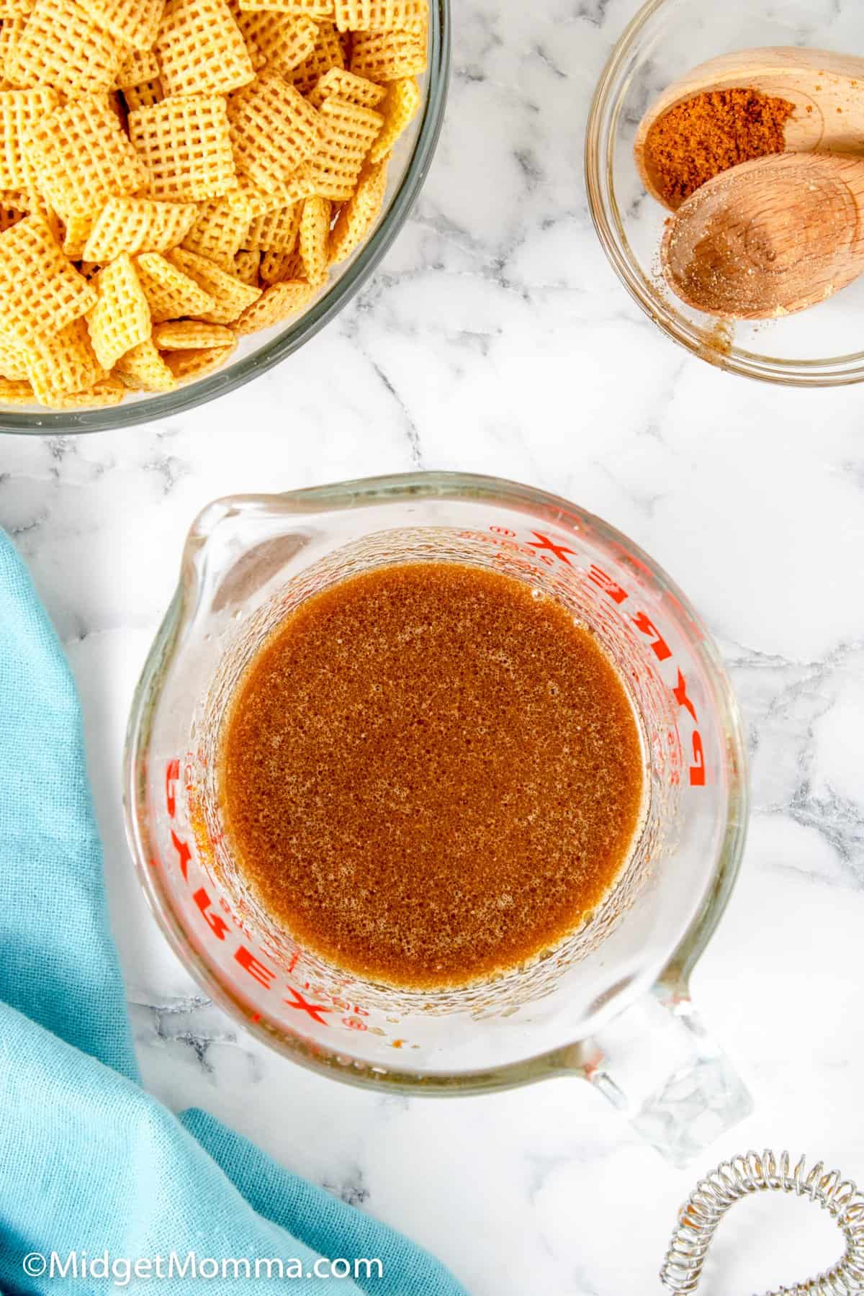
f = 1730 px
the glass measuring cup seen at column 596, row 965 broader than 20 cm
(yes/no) no
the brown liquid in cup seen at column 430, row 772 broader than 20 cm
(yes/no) no
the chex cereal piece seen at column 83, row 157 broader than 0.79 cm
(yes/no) yes
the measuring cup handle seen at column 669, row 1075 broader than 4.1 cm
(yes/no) no
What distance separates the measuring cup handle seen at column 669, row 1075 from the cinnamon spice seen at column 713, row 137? approximately 19.3 cm
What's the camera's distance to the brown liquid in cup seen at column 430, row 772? approximately 36.5 cm
